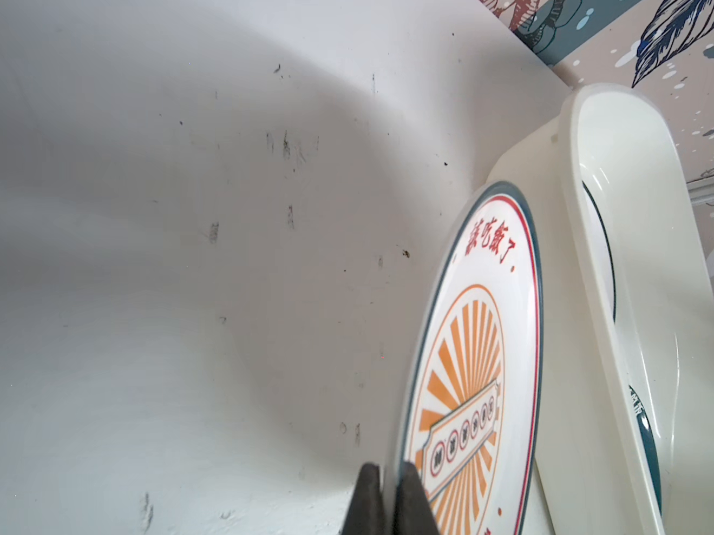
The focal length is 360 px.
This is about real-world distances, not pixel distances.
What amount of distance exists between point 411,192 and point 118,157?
167mm

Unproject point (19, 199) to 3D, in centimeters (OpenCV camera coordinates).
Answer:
(-11.7, -2.2, 13.8)

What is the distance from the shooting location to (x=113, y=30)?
162 mm

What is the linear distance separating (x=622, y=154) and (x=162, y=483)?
0.510 metres

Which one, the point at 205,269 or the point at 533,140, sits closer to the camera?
the point at 205,269

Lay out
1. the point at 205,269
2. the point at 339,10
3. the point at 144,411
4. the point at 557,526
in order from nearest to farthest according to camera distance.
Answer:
1. the point at 144,411
2. the point at 205,269
3. the point at 339,10
4. the point at 557,526

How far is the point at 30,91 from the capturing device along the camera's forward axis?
144 millimetres

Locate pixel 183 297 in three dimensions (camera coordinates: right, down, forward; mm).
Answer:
(-73, 12, 162)

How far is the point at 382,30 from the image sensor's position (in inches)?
10.40

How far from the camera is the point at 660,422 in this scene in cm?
44.4

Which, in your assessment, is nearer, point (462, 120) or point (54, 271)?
point (54, 271)

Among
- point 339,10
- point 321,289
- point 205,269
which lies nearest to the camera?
point 205,269

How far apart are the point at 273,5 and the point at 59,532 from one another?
24.3 cm

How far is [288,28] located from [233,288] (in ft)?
0.477

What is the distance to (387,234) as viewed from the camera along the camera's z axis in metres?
0.237

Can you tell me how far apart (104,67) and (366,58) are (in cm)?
15.3

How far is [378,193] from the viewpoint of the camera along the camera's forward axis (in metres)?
0.238

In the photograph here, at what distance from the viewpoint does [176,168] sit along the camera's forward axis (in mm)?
168

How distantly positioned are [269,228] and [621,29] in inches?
18.79

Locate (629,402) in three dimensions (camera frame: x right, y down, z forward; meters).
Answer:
(0.162, 0.075, 0.204)

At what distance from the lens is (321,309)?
0.658ft

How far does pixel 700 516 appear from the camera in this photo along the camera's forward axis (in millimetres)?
384

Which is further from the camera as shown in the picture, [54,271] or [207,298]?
[207,298]
